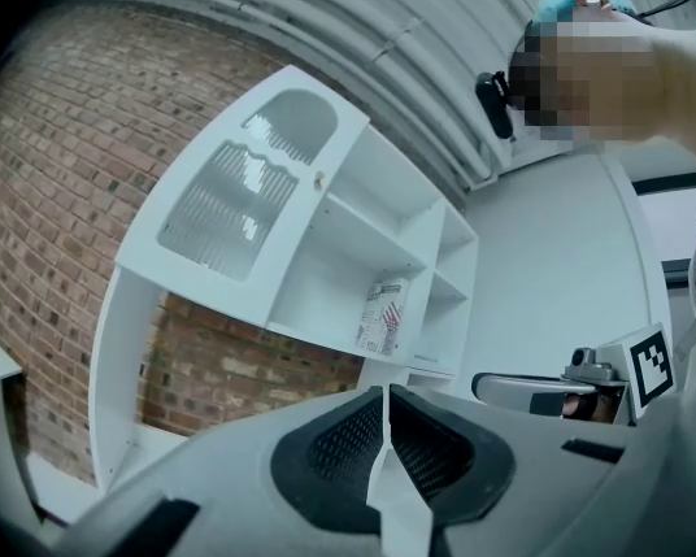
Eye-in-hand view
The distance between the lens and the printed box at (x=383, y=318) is 60 centimetres.
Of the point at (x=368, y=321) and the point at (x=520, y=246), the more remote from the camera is the point at (x=520, y=246).
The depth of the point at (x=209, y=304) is 30 centimetres.
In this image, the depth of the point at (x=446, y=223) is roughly 78 centimetres.
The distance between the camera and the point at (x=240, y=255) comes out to 34 centimetres.
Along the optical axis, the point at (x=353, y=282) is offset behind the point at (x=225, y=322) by 16 centimetres.
